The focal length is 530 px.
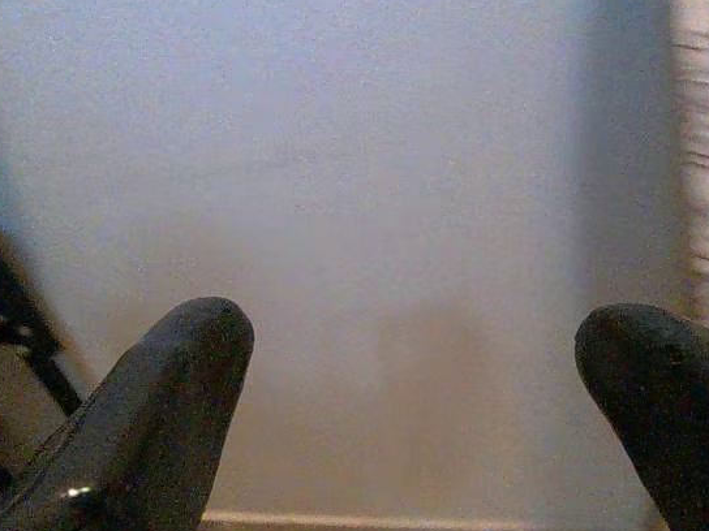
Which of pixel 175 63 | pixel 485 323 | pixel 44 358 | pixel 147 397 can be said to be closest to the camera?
pixel 147 397

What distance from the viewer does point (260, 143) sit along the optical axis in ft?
1.567

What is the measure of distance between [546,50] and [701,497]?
383 millimetres

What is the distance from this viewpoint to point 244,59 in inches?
17.24

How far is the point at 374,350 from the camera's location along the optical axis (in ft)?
1.927

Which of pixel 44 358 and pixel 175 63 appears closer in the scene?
pixel 175 63

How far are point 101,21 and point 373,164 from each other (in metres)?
0.252

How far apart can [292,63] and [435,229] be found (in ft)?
0.624

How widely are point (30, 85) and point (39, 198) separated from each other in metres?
0.123

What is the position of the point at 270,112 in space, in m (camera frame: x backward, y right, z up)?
(-0.459, -0.072, 0.131)

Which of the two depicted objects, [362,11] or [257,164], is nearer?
[362,11]

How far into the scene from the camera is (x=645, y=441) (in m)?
0.081

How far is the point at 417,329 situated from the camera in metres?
0.559

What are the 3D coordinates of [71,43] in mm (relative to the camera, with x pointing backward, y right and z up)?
(-461, -240, 189)

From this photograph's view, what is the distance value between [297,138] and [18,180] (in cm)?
30.7

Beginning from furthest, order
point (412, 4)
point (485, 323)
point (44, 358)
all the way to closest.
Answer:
point (44, 358) > point (485, 323) > point (412, 4)

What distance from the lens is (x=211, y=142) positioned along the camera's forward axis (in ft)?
1.597

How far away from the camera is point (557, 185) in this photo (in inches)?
17.33

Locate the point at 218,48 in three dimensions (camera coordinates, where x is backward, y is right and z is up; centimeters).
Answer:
(-43.8, -11.1, 17.7)

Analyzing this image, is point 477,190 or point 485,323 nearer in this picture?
point 477,190

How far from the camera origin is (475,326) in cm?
53.9

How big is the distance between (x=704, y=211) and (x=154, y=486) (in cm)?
29.0

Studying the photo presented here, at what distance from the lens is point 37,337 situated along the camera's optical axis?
648 mm
